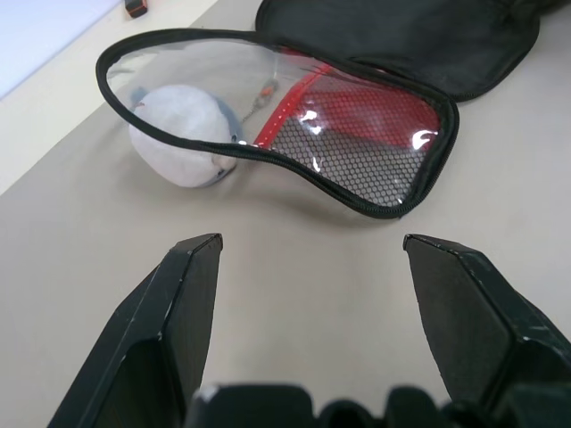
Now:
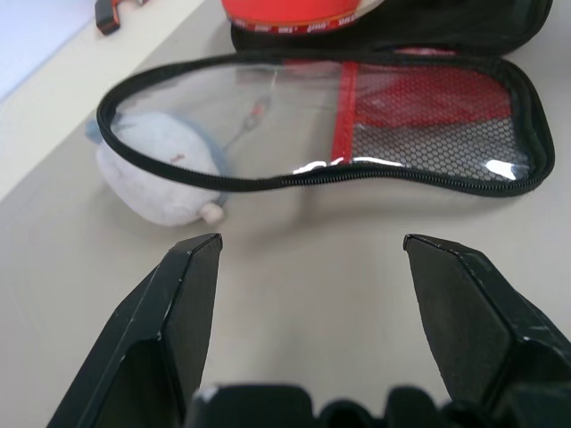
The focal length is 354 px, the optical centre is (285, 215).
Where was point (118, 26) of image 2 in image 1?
[145, 9]
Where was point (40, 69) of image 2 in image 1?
[69, 45]
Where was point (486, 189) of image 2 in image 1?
moved
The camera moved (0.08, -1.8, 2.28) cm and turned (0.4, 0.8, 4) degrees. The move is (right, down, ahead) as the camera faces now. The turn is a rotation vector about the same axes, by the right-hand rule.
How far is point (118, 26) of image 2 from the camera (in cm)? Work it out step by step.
Match in image 1: (145, 9)
Lens distortion: small
Without the rotation = (145, 9) rotated by (-0.4, -0.8, -4) degrees = (126, 22)
Disparity in x = 126 − 118 = 8 px, too small to triangulate
Depth ≈ 43.1 cm
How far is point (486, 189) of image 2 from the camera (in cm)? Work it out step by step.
Match in image 1: it moved, so can't triangulate
Depth ≈ 16.6 cm
